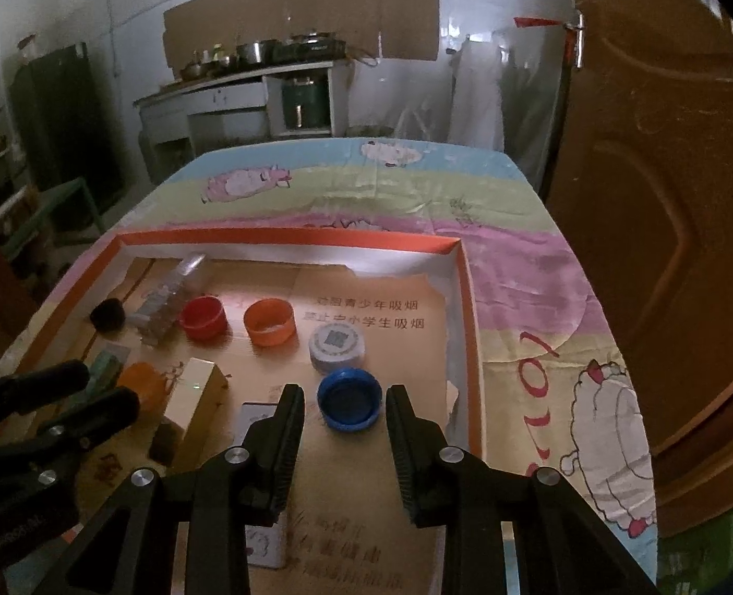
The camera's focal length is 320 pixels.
[request] Give me the direct distance from the white box located at (265, 532) to the spot at pixel (131, 319).
[reply] 6.0 in
[request] In the actual world, the spot at pixel (403, 417) is how far from the spot at pixel (286, 145)?
[reply] 19.3 in
[request] Which one is more in the foreground, the white box located at (265, 532) or the blue cap located at (349, 397)?
[reply] the white box
[request] Is it the case that the spot at pixel (131, 319) is closer to the camera than the spot at pixel (286, 145)? Return a boolean.
[reply] true
[request] Which is closer to the camera if you compare the spot at pixel (403, 417) and the spot at pixel (538, 387)?
[reply] the spot at pixel (403, 417)
